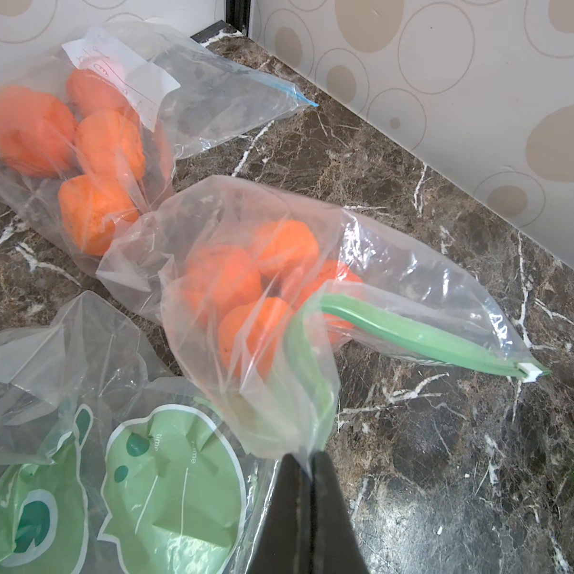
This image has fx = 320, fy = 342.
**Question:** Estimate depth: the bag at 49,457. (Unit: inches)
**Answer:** 8.7 inches

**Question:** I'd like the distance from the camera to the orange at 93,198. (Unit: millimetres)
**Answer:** 273 millimetres

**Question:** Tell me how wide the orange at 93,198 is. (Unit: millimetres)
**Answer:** 59 millimetres

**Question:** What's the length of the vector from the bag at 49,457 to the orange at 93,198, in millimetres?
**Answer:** 187 millimetres

